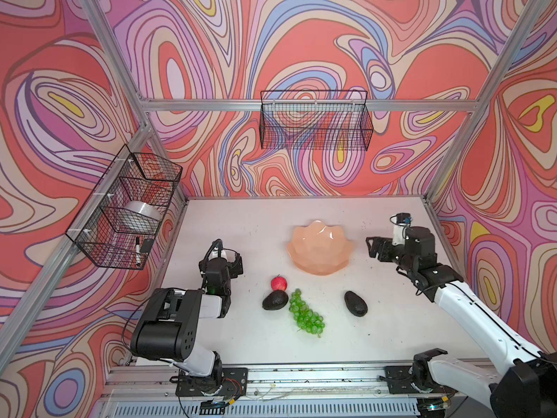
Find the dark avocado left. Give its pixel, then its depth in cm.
(276, 300), 85.4 cm
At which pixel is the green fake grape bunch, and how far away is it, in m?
(311, 322), 0.822 m
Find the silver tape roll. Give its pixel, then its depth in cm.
(153, 212), 75.3 cm
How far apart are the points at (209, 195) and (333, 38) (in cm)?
83.1
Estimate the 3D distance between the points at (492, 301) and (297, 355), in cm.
69.1
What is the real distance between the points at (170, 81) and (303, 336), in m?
0.954
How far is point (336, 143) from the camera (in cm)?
107.2
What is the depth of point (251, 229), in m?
1.117
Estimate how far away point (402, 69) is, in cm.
86.4
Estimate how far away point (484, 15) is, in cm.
75.0
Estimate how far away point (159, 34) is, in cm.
77.1
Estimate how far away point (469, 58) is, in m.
0.831
